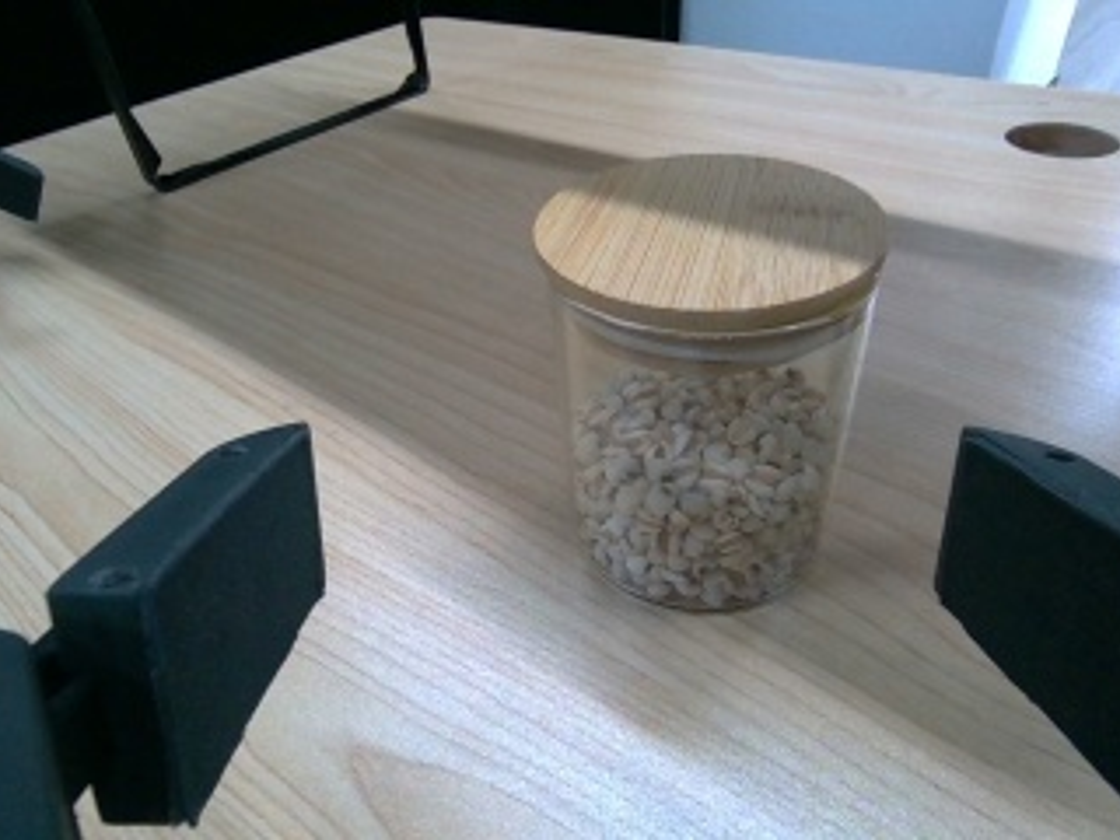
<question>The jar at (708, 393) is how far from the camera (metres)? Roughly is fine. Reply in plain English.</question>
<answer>Maybe 0.13 m.</answer>
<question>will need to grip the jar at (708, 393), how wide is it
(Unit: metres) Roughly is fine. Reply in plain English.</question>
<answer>I'd put it at 0.06 m.</answer>
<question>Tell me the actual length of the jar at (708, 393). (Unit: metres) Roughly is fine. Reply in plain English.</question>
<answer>0.10 m end to end.</answer>
